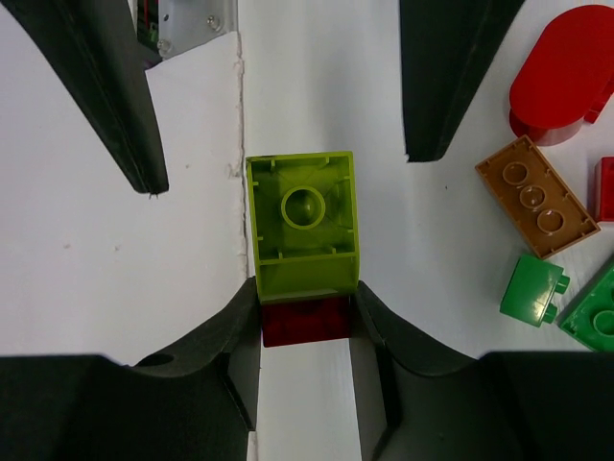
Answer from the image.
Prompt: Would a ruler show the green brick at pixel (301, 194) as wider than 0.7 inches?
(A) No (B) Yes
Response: B

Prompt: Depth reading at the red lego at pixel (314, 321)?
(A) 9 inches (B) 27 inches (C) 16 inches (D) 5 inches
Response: D

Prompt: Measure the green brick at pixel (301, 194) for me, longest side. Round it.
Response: 2 inches

